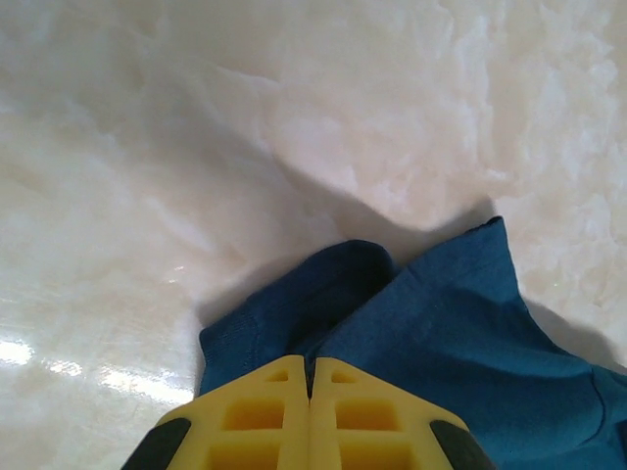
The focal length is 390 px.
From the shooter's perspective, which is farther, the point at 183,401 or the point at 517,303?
the point at 517,303

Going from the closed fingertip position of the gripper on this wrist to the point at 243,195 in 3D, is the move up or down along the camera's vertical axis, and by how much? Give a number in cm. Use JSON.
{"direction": "up", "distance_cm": 5.0}

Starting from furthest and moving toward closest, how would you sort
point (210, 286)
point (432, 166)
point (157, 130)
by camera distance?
point (432, 166) → point (210, 286) → point (157, 130)

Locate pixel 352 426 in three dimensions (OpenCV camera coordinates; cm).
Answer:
(0.9, 3.6, 7.3)

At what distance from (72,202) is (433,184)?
14.6cm

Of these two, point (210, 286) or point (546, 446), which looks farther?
point (546, 446)

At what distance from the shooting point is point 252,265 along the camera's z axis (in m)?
0.15

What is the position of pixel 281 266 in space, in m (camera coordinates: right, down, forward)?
(-0.010, 0.012, 0.159)

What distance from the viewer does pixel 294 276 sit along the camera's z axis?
0.524 feet

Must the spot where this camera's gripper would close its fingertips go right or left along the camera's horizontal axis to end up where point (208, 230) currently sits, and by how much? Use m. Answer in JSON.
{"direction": "left", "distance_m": 0.038}

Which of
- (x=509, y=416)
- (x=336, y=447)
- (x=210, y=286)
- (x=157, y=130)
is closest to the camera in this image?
(x=336, y=447)

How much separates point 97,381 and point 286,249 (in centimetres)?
8.7

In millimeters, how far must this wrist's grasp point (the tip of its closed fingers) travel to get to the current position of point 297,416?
29

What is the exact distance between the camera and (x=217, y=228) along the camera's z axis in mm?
145

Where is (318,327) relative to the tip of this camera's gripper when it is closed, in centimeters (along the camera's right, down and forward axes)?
(0.4, 0.3, 6.9)

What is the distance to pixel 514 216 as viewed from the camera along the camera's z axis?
0.20 m

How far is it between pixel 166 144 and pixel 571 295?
9.85 inches

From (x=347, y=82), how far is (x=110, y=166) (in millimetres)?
92

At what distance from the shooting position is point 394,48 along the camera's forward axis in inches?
6.09

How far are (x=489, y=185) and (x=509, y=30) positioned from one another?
71 millimetres

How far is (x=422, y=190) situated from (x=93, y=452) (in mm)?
175

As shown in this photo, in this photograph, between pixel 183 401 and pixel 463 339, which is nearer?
pixel 183 401

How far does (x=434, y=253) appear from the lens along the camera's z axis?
0.18 m

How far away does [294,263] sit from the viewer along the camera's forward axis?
16.1 centimetres

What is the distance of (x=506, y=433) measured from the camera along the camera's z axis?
19.6 centimetres

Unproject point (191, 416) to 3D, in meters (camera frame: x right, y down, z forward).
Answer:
(-0.020, 0.030, 0.065)

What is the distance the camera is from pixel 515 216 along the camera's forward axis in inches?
8.05
